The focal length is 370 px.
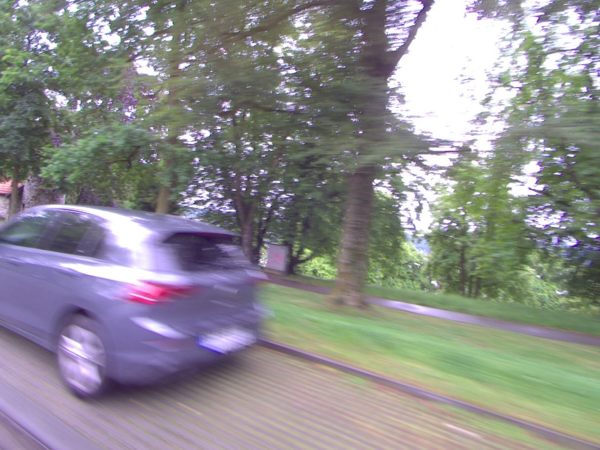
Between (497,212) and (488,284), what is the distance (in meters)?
11.3

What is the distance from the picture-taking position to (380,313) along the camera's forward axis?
932 cm

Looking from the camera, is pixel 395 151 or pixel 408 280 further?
pixel 408 280

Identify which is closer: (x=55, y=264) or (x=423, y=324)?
(x=55, y=264)

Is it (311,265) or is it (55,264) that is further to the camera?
(311,265)

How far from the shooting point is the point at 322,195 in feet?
54.5

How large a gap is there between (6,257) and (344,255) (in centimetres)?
721

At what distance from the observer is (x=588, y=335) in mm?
12034

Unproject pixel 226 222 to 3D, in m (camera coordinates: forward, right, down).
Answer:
(20.69, -4.13, -0.14)

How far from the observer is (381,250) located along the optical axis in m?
18.1

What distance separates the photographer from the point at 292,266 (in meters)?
19.3

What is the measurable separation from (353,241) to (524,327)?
676 cm

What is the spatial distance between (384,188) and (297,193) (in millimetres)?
5450

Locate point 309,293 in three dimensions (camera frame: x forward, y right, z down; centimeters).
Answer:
(1278, 34, 228)

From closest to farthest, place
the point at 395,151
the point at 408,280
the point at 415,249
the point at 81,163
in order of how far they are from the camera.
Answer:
1. the point at 395,151
2. the point at 81,163
3. the point at 408,280
4. the point at 415,249

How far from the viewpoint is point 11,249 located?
345cm

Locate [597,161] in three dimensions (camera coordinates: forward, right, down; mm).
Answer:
(5844, 4498, -912)

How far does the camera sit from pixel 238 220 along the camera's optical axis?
20389 mm

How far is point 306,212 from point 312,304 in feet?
32.6

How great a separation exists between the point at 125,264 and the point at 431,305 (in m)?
13.0

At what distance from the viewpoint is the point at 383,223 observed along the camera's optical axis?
18878 mm

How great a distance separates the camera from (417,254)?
2308 inches

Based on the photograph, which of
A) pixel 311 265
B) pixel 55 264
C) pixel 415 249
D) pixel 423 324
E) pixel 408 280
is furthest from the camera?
pixel 415 249
